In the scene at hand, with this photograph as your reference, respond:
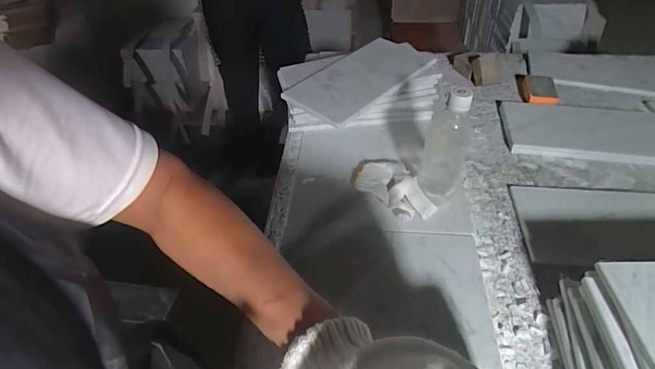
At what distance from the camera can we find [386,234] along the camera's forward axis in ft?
1.929

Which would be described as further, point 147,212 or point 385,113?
point 385,113

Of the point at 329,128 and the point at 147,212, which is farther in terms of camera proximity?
the point at 329,128

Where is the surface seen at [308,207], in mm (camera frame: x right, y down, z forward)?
(-32, 40, 635)

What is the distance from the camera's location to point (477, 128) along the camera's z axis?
786 millimetres

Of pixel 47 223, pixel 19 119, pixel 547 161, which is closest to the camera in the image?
pixel 19 119

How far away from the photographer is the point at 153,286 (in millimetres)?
719

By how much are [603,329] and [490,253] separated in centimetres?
17.3

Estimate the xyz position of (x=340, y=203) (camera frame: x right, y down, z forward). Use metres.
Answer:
(0.022, 0.033, 0.632)

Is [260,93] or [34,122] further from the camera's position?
[260,93]

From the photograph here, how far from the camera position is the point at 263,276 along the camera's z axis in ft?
0.842

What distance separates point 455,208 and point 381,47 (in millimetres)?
410

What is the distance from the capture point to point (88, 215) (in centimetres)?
25.7

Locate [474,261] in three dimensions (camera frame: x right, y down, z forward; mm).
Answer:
(225, 118, 561)

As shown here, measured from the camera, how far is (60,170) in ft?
0.736

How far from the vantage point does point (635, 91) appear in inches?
34.19

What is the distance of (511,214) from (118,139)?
1.947 ft

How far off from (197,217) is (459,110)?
376 millimetres

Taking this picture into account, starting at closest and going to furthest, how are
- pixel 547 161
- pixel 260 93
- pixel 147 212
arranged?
pixel 147 212
pixel 547 161
pixel 260 93

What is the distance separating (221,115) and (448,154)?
144.1cm

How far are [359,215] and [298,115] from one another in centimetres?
24.9

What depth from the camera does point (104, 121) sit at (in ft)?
0.803

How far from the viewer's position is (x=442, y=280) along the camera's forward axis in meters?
0.536
